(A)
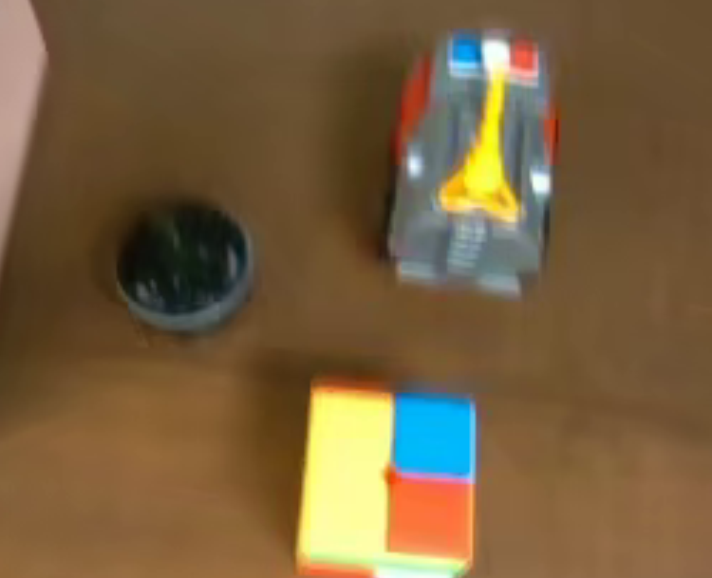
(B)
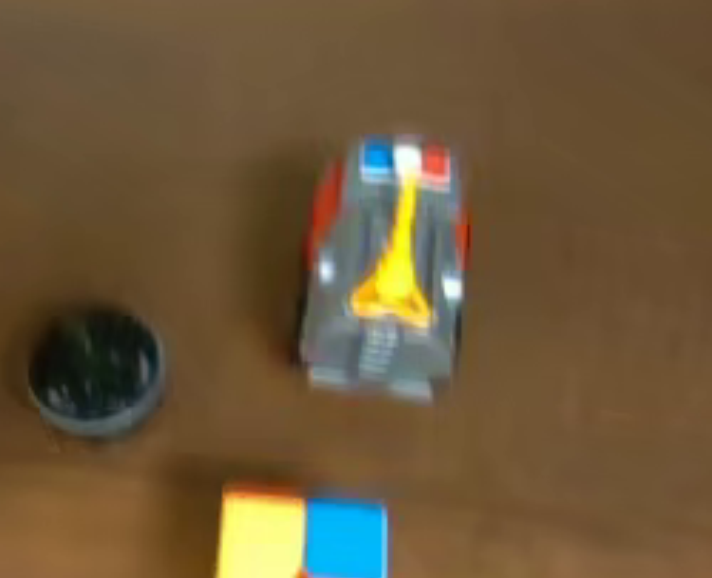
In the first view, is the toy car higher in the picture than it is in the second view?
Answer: yes
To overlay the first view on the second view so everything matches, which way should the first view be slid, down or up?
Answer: down
